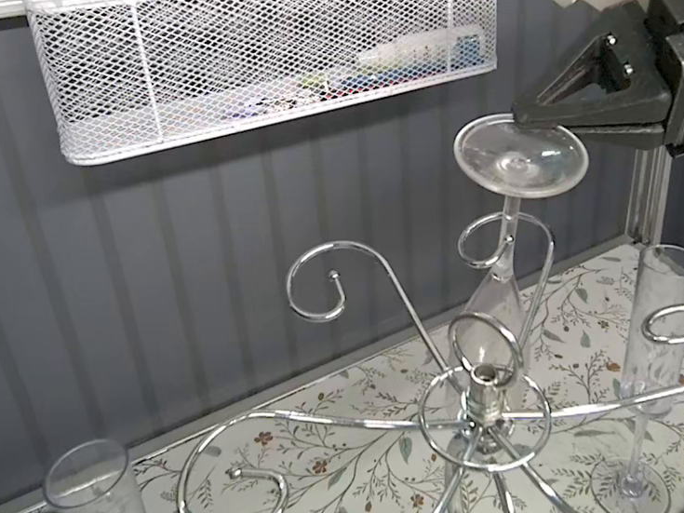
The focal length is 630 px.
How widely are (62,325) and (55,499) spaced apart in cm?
30.9

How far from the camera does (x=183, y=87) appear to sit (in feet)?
1.535

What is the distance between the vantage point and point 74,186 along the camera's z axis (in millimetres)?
596

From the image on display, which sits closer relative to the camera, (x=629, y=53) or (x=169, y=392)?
(x=629, y=53)

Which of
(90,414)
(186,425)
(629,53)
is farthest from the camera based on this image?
(186,425)

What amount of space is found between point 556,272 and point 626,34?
24.33 inches

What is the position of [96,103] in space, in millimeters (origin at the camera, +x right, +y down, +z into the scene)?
(-174, -104, 451)

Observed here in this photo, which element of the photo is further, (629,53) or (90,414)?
(90,414)

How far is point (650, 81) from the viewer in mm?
312

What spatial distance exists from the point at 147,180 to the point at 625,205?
733mm

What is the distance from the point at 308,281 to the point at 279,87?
30.1 centimetres

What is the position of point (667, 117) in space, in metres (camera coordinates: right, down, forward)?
(0.175, -0.070, 0.319)

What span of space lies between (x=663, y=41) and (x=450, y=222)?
51.7 centimetres

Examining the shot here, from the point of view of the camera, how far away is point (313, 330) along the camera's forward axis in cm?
80.0

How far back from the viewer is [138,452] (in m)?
0.720

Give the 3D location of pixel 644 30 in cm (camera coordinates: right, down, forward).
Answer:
(16.6, -11.6, 32.3)

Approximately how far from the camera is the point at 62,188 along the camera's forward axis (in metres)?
0.592

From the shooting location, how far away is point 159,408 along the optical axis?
2.457ft

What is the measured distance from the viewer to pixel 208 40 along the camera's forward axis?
46.0 cm

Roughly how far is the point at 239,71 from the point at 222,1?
51mm

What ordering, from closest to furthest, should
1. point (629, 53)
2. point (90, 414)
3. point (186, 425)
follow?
point (629, 53) < point (90, 414) < point (186, 425)

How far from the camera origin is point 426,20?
1.764 feet
